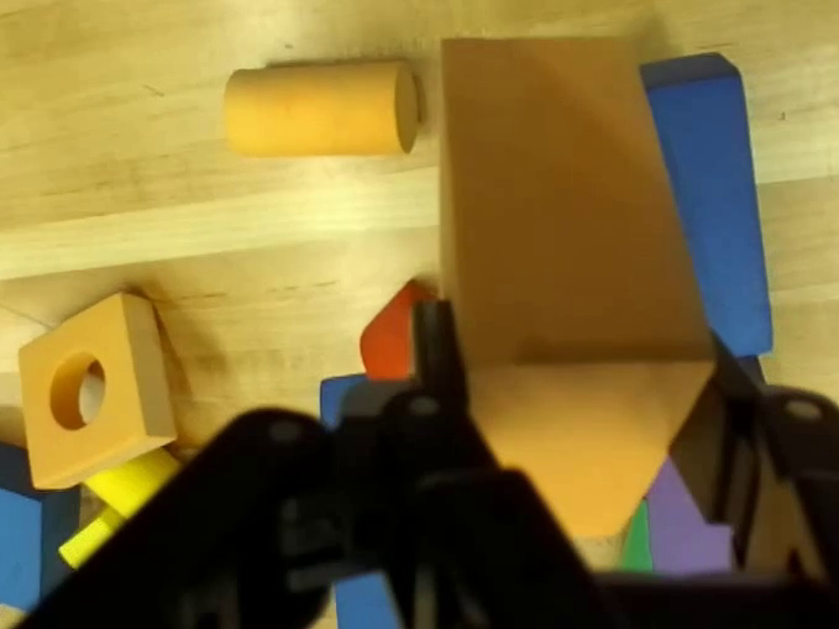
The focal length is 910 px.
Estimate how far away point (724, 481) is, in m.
0.14
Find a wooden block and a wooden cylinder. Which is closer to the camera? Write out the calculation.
Wooden block: pixel (106, 336), depth: about 43.6 cm
Wooden cylinder: pixel (304, 110), depth: about 36.9 cm
Comparison: 36.9 < 43.6
Closer to the camera: wooden cylinder
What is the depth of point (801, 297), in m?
0.38
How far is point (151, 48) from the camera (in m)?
0.42
